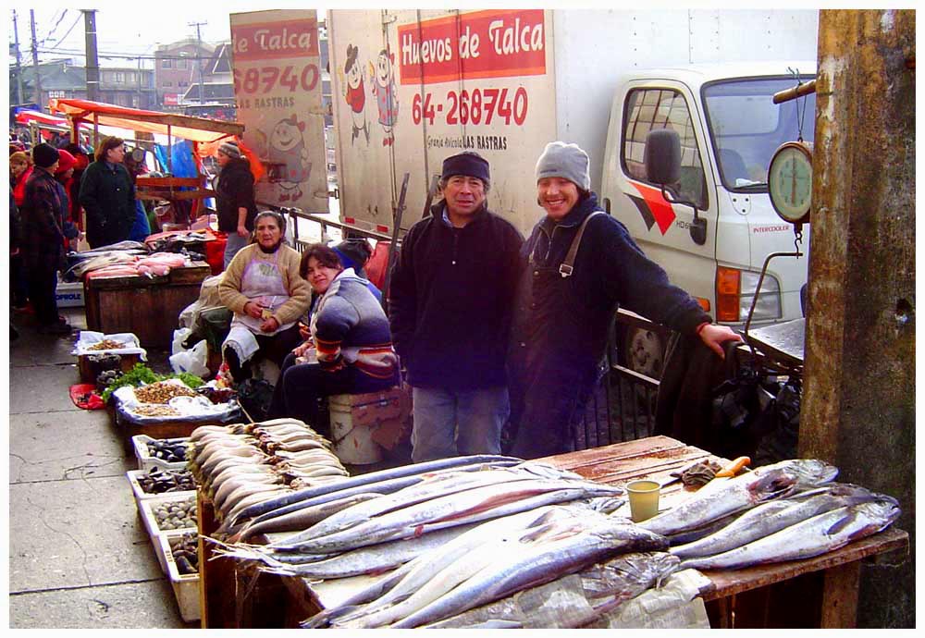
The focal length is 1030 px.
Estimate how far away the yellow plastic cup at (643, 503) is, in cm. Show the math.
Edge pixels: (641, 479), (641, 522)
Actual span ≈ 12.4 cm
Span in pixels = 522 - 479 = 43 px
Distance from the camera = focal length × actual span / span in pixels = 1030 × 12.4 / 43 = 297.0 cm
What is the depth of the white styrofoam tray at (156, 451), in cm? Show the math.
Edge pixels: (132, 446), (189, 446)
Actual span ≈ 34.5 cm
Span in pixels = 189 - 132 = 57 px
Distance from the camera = focal length × actual span / span in pixels = 1030 × 34.5 / 57 = 623.4 cm
